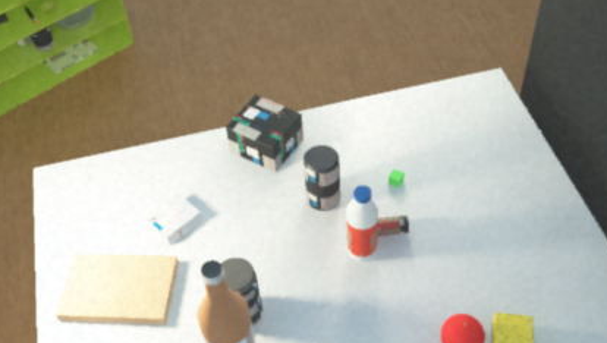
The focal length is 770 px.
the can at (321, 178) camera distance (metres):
1.39
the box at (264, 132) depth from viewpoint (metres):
1.51
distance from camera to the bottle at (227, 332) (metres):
1.11
